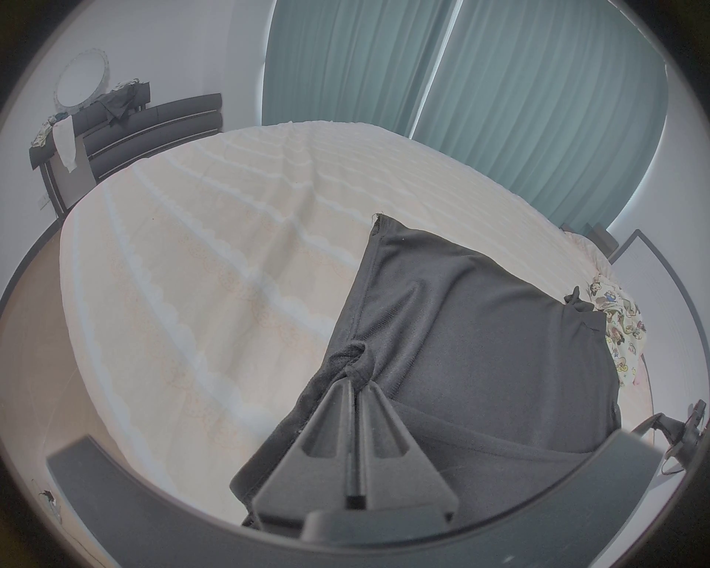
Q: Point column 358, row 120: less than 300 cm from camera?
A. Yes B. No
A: A.
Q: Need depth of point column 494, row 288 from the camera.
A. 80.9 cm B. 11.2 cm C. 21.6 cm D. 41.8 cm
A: C.
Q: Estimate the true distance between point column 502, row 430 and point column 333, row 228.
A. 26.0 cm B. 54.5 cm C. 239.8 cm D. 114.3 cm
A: A.
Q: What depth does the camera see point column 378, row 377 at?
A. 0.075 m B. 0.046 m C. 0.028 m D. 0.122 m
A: D.
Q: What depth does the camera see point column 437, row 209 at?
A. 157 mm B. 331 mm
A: B.
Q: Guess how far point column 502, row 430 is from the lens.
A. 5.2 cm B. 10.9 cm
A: B.
